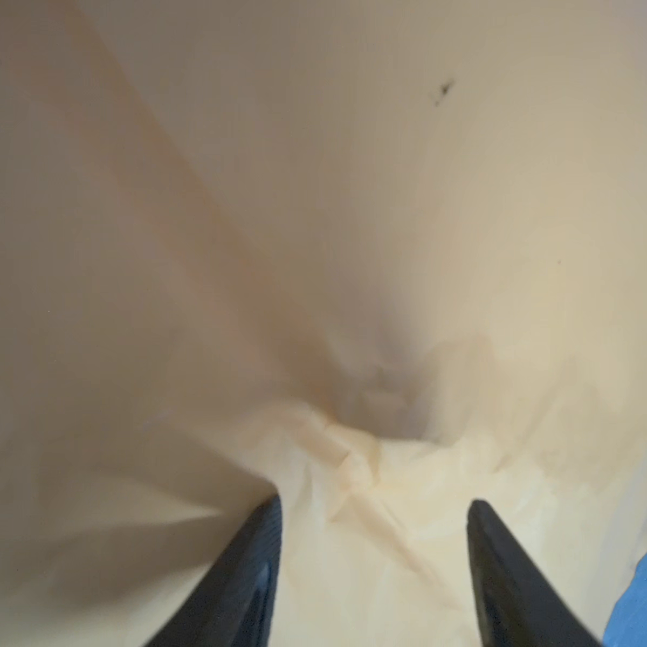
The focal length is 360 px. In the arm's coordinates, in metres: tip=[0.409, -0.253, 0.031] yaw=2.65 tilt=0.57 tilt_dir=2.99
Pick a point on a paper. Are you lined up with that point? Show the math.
Paper: at (338, 252)
Spot straight below the gripper: (331, 487)
Error right in the image ≈ 0.003 m
Error up in the image ≈ 0.065 m
Image right, in the arm's axes = (cos(yaw), sin(yaw)) = (cos(2.65), sin(2.65)) = (-0.882, 0.472)
Image up, in the arm's axes = (-sin(yaw), cos(yaw)) = (-0.472, -0.882)
Move = error right · image right + error up · image up = 0.003 · (-0.882, 0.472) + 0.065 · (-0.472, -0.882) = (-0.033, -0.056) m
New position = tip + move = (0.409, -0.253) + (-0.033, -0.056) = (0.376, -0.309) m
Length of the move = √((-0.033)² + (-0.056)²) = 0.065 m
Lined up (within 0.02 m)? 0.065 ≥ 0.02, so no
